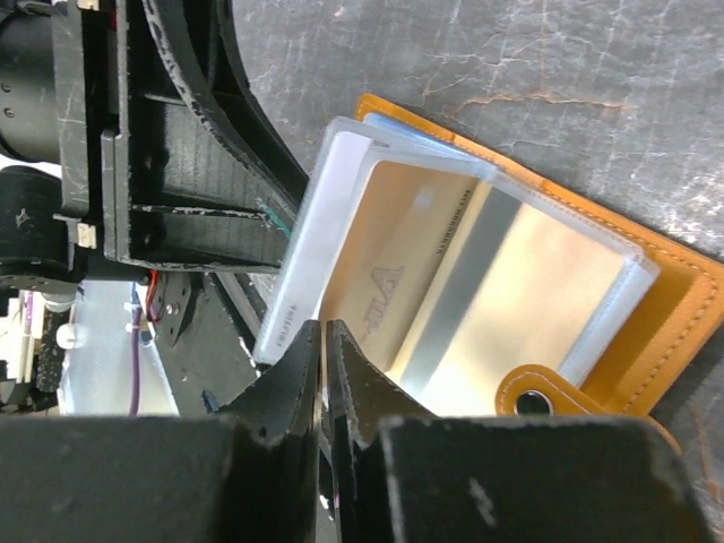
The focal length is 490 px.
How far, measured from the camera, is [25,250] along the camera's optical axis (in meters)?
0.328

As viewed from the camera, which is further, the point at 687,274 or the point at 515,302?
the point at 515,302

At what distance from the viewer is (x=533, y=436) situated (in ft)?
0.110

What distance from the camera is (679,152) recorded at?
13.2 centimetres

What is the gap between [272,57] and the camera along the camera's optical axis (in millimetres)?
298

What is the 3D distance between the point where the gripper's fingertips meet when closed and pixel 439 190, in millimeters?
58

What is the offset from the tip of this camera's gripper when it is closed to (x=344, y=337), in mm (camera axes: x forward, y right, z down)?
(-25, 7, -1)

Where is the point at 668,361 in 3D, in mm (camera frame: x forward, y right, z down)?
(122, 74, 22)

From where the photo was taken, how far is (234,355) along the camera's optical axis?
317 millimetres

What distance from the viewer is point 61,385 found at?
82.0 cm

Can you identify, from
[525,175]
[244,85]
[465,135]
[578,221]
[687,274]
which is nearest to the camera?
[687,274]

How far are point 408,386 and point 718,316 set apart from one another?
10.1 cm

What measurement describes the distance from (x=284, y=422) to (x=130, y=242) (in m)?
0.129

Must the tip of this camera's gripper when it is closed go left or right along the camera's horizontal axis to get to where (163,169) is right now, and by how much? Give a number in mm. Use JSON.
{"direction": "left", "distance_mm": 62}

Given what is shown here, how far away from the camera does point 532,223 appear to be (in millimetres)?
150

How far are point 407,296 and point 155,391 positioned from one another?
338 mm

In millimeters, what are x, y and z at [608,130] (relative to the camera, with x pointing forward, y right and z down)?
(146, 71, -41)

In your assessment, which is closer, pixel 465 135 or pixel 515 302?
pixel 515 302

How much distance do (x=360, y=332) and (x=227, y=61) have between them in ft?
0.394

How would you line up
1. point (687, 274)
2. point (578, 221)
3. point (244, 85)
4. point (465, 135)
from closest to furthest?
1. point (687, 274)
2. point (578, 221)
3. point (465, 135)
4. point (244, 85)

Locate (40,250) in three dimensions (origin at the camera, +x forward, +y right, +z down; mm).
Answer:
(335, -232, -15)

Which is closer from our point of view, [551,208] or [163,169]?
[551,208]

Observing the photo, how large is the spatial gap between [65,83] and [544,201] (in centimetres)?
15.7

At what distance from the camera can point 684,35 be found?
0.433ft

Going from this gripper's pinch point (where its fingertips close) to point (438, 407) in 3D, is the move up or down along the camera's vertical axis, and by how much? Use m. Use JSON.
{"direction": "down", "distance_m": 0.031}

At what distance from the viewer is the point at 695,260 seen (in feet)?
0.398

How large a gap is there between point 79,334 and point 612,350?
764mm
